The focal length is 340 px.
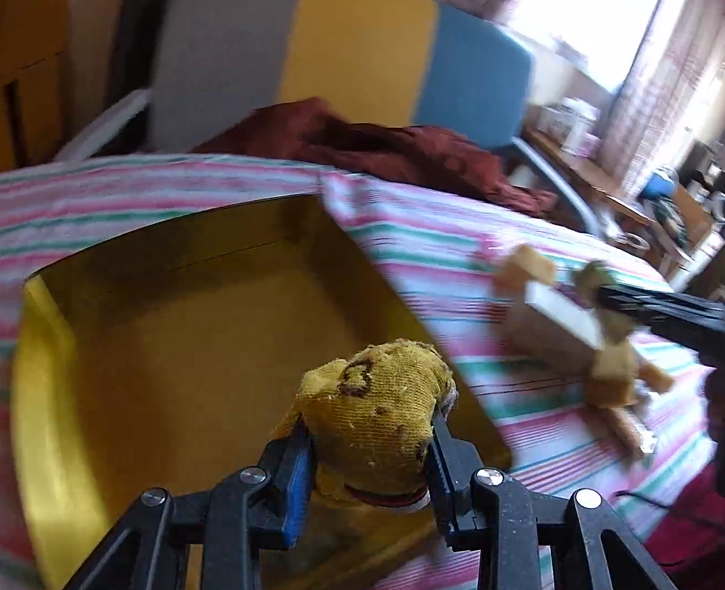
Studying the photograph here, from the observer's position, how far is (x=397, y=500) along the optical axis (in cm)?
9.6

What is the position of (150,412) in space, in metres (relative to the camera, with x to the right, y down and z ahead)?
(-0.145, 0.077, 0.186)

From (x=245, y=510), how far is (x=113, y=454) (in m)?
0.178

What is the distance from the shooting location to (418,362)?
109 millimetres

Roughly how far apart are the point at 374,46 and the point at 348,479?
3.191 ft

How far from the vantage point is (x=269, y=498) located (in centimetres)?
6.8

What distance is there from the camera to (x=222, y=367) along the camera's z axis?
0.223m

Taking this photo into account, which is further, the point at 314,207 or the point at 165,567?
the point at 314,207

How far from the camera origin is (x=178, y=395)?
0.200 m

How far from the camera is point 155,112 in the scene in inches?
28.25

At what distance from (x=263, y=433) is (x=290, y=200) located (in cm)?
19.6

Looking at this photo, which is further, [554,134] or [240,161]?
[554,134]

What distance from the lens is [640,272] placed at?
1.943 feet

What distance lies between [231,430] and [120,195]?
33.1 centimetres

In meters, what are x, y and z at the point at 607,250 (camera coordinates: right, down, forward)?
(0.528, -0.108, 0.587)

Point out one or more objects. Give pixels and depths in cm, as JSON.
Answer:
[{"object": "yellow knitted cloth", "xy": [376, 416], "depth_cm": 9.3}, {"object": "open gold box", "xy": [162, 372], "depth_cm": 20.7}]

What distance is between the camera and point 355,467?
0.092 metres
